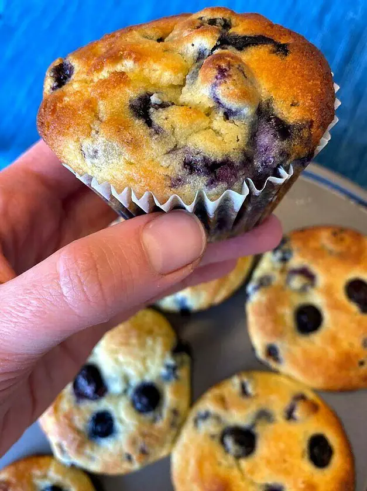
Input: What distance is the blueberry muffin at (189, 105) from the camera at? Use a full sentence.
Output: Looking through the camera, the blueberry muffin at (189, 105) is about 0.161 meters away.
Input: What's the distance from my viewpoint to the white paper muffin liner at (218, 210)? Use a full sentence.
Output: From where the picture was taken, the white paper muffin liner at (218, 210) is about 0.172 meters away.
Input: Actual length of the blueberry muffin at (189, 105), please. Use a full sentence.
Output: From one end to the other, the blueberry muffin at (189, 105) is roughly 0.069 meters.
